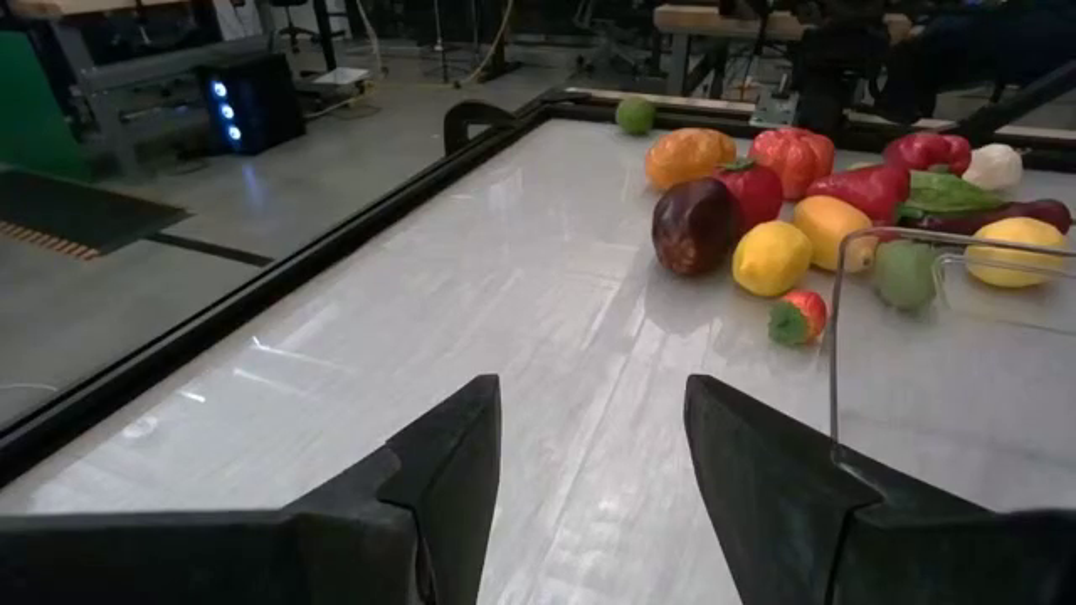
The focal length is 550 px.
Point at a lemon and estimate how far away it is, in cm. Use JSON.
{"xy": [770, 257], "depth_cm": 38.1}
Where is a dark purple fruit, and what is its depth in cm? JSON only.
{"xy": [696, 215], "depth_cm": 39.9}
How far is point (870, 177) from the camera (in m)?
0.443
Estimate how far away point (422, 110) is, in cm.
404.9
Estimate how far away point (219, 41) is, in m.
3.369
